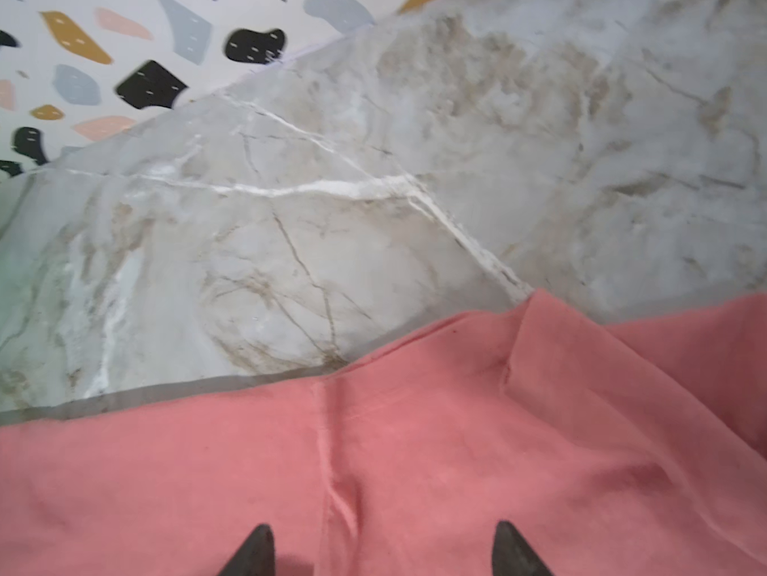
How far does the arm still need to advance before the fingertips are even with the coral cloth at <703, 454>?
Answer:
~37 millimetres
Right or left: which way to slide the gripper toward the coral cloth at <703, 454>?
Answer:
right
